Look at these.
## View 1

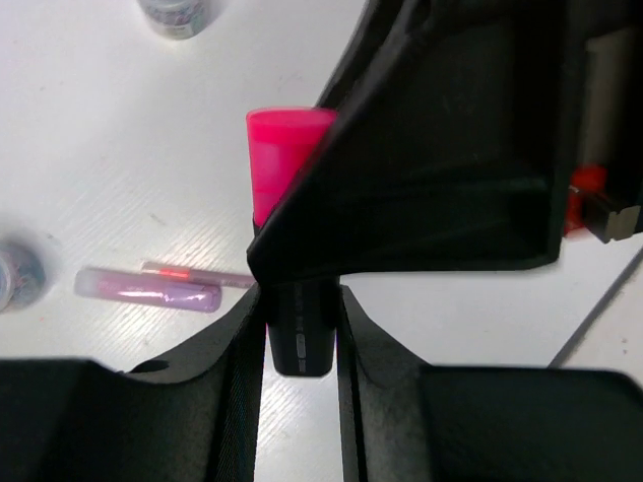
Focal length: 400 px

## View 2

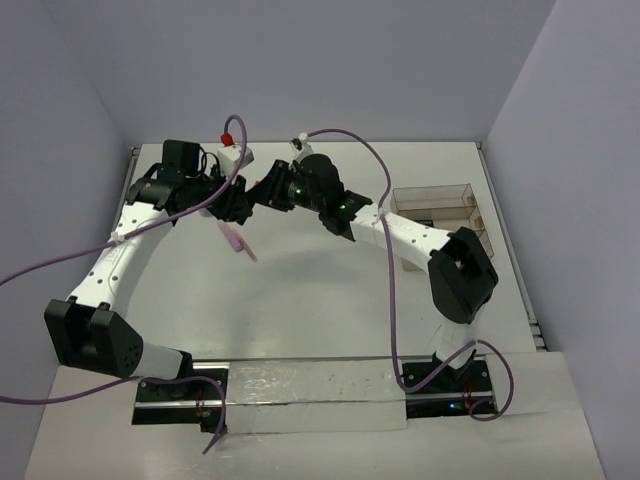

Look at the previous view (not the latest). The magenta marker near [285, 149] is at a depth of 4 inches.
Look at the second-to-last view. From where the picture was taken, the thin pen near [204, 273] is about 14 inches away.
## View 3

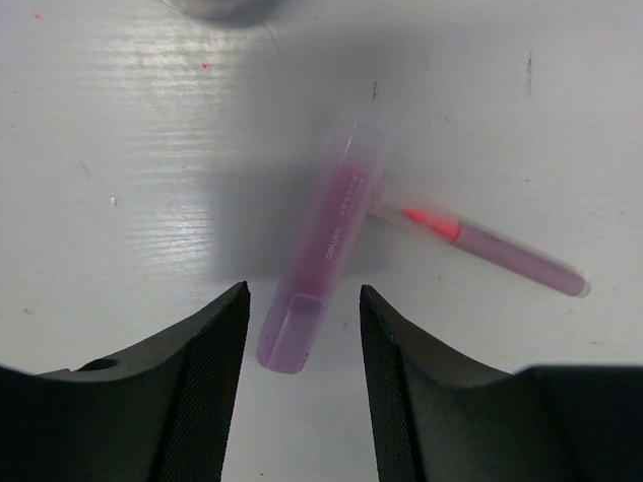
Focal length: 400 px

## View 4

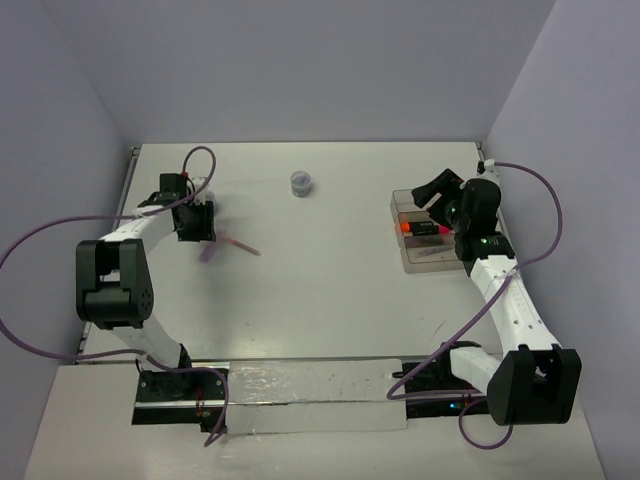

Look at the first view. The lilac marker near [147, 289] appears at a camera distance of 13 inches.
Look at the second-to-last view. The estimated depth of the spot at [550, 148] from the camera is 7 inches.
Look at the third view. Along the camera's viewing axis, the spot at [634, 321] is 8 inches out.
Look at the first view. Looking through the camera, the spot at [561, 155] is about 3 inches away.
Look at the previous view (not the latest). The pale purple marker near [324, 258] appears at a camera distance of 7 inches.
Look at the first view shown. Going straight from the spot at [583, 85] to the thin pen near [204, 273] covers 13 inches.
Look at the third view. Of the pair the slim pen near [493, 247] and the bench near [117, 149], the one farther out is the slim pen.
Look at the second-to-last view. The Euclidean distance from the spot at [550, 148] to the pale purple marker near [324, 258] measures 4 inches.
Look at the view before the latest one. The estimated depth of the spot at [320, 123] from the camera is 6 inches.
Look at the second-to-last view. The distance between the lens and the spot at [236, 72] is 6 inches.
